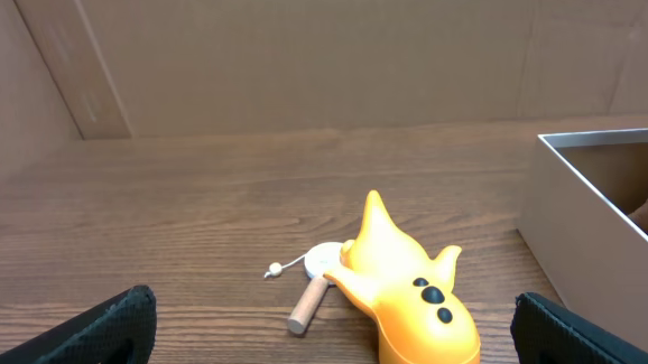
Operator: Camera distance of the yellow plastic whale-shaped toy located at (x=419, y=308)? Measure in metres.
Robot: Around 0.211 m.
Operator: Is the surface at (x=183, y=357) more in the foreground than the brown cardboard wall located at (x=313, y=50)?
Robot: Yes
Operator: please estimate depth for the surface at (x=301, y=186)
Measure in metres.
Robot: 0.472 m.
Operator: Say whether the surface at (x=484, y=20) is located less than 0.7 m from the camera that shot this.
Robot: Yes
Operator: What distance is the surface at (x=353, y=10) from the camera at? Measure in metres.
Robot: The depth is 0.520 m.
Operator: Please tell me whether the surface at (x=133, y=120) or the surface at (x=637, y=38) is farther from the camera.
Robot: The surface at (x=133, y=120), it's more distant.
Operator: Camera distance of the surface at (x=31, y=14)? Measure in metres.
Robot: Maybe 0.572 m.
